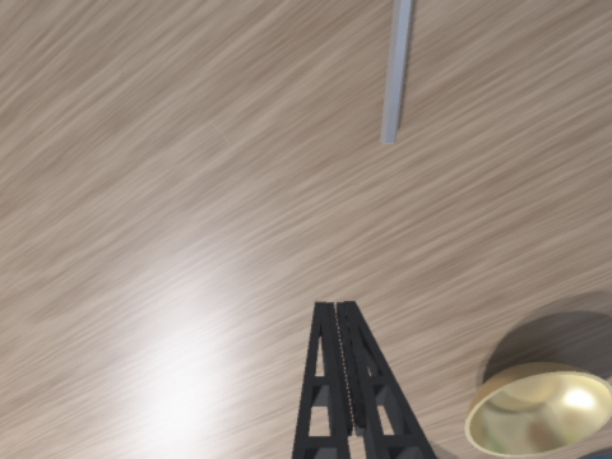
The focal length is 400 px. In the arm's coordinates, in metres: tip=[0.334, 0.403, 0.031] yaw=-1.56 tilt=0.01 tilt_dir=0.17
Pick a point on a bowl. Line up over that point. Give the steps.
Bowl: at (537, 409)
Going straight down, the gripper lands at: (314, 181)
Offset right in the image ≈ 0.169 m
Offset up in the image ≈ -0.185 m
Image right, in the arm's axes = (cos(yaw), sin(yaw)) = (cos(-1.56), sin(-1.56)) = (0.011, -1.000)
Image up, in the arm's axes = (-sin(yaw), cos(yaw)) = (1.000, 0.011)
Move = offset right × image right + offset up × image up = 0.169 × (0.011, -1.000) + (-0.185) × (1.000, 0.011) = (-0.183, -0.171) m
New position = tip + move = (0.334, 0.403) + (-0.183, -0.171) = (0.151, 0.232) m
Distance to move = √((-0.183)² + (-0.171)²) = 0.250 m
Lined up to begin with (within 0.02 m)? 0.250 ≥ 0.02, so no
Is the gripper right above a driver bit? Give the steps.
Driver bit: at (395, 69)
Going straight down, the gripper lands at: (314, 181)
Offset right in the image ≈ 0.032 m
Offset up in the image ≈ 0.054 m
Image right, in the arm's axes = (cos(yaw), sin(yaw)) = (cos(-1.56), sin(-1.56)) = (0.011, -1.000)
Image up, in the arm's axes = (-sin(yaw), cos(yaw)) = (1.000, 0.011)
Move = offset right × image right + offset up × image up = 0.032 × (0.011, -1.000) + 0.054 × (1.000, 0.011) = (0.054, -0.031) m
New position = tip + move = (0.334, 0.403) + (0.054, -0.031) = (0.388, 0.372) m
Distance to move = √(0.054² + (-0.031)²) = 0.062 m
Lined up (within 0.02 m)? 0.062 ≥ 0.02, so no
